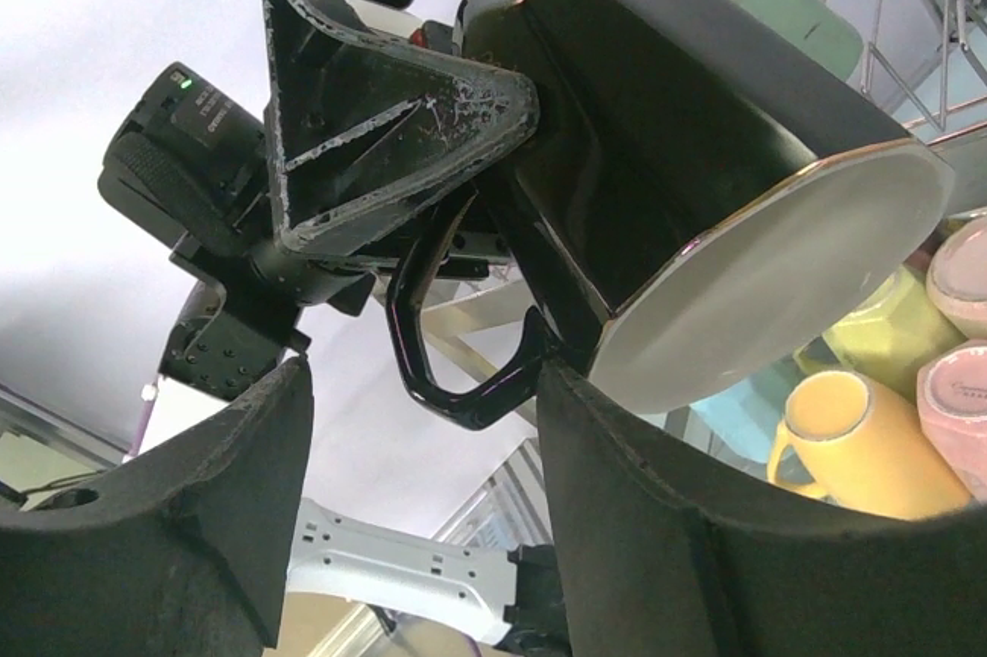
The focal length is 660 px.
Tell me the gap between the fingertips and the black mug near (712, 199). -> 71 mm
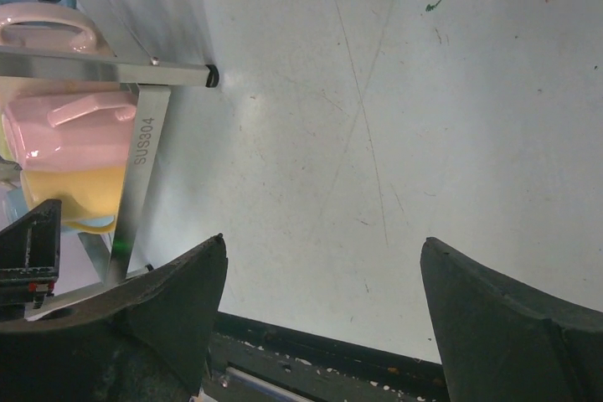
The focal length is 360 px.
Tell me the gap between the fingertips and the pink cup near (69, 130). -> 319 mm
